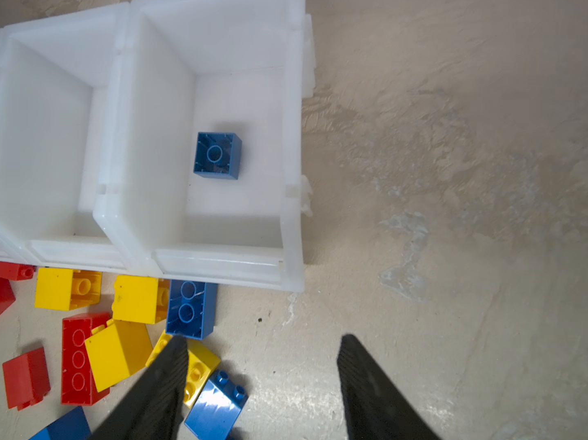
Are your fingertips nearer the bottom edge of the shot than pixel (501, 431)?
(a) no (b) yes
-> (a) no
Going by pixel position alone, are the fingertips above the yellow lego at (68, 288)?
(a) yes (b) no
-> (b) no
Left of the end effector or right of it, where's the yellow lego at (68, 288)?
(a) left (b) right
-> (a) left
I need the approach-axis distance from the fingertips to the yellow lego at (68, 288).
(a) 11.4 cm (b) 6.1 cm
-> (a) 11.4 cm
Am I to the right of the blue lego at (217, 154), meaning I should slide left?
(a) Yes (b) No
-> (a) Yes
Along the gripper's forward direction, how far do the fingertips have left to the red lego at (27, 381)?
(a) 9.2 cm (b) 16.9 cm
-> (a) 9.2 cm
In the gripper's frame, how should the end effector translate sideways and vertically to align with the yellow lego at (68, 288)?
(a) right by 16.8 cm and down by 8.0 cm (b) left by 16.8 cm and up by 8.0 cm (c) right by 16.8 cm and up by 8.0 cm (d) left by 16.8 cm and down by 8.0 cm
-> (d) left by 16.8 cm and down by 8.0 cm
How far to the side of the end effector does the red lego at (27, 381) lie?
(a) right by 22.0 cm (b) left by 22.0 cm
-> (b) left by 22.0 cm
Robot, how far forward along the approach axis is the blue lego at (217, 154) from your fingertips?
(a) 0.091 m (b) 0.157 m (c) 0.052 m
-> (b) 0.157 m
